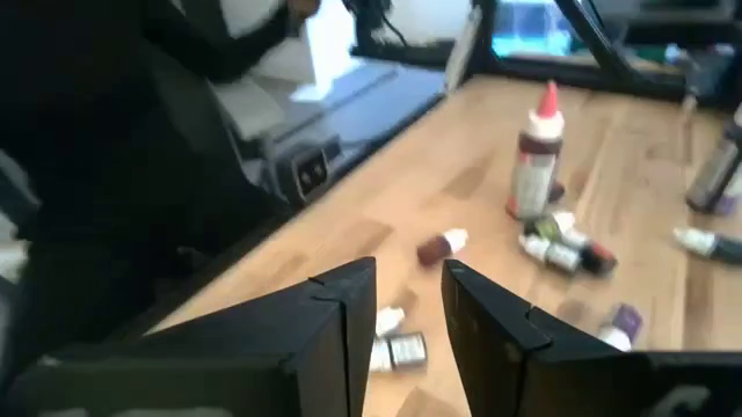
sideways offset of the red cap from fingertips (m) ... right: 0.12
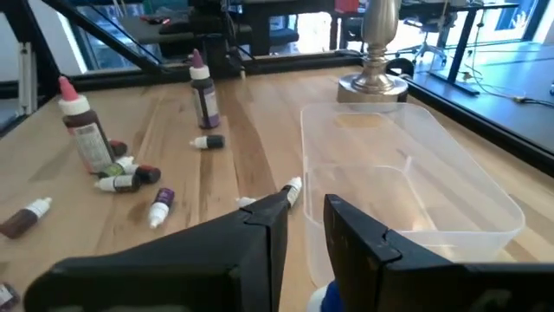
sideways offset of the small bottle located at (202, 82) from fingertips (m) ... left: 0.13
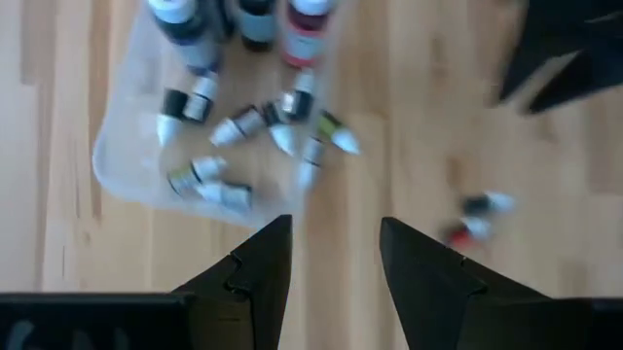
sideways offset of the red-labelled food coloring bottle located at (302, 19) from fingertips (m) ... left: 0.02
